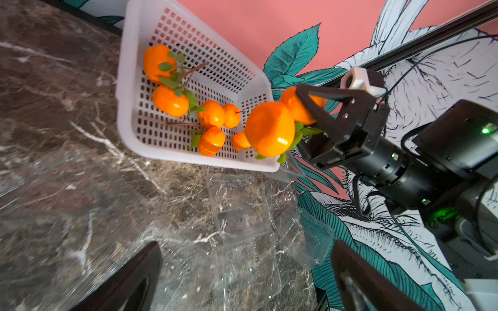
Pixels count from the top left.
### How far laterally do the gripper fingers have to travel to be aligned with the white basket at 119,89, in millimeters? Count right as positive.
-147

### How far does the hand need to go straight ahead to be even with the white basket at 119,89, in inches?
6.0

